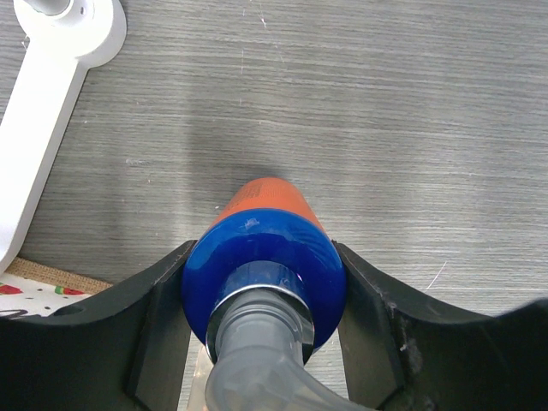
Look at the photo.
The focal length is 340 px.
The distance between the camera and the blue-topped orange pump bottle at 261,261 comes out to 10.8 cm.
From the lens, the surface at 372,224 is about 27.1 cm away.
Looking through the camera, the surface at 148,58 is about 23.7 cm away.
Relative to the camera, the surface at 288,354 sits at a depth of 7.6 cm.
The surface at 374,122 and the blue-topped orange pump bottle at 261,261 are 19.1 cm apart.
